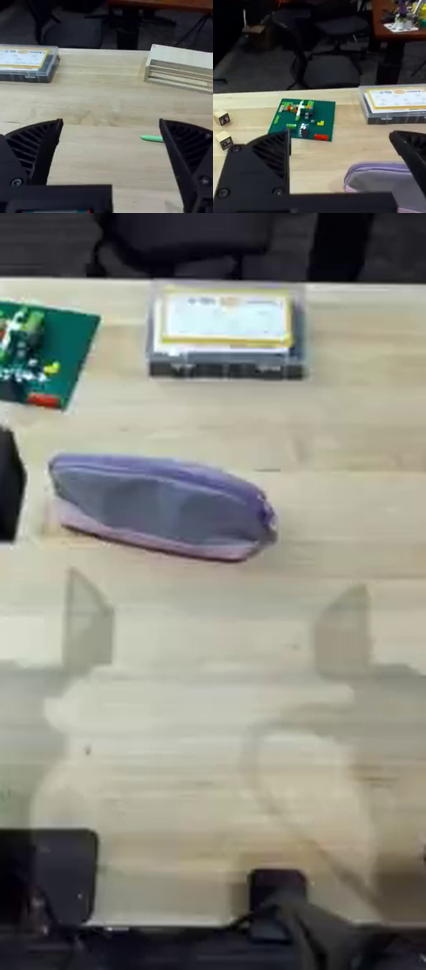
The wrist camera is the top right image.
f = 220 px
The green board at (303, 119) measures 0.16 m across.
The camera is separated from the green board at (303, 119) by 0.60 m.
